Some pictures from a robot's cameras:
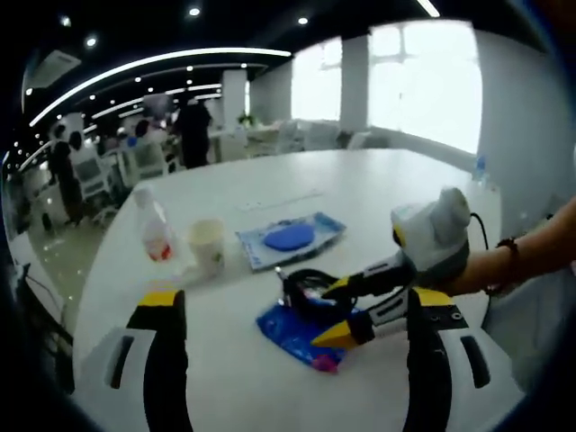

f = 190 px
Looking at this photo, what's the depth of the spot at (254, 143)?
~3.253 meters.
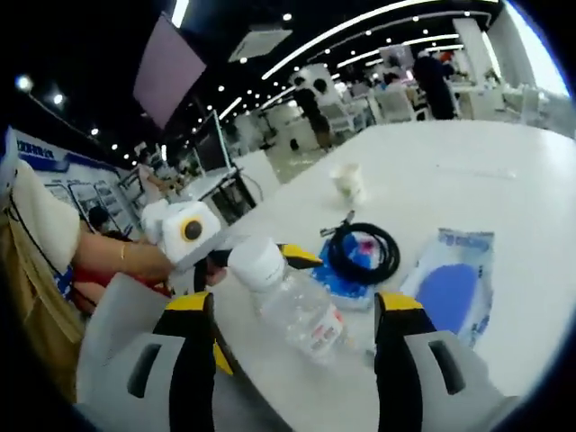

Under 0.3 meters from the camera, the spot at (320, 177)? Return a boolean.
False
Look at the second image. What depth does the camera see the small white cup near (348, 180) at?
~0.378 meters.
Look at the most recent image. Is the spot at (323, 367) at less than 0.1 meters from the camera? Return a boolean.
False
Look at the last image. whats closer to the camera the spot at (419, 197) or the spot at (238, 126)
The spot at (419, 197).
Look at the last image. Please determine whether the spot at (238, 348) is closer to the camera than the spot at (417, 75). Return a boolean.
True
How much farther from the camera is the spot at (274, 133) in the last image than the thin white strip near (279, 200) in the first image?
4.487 meters.
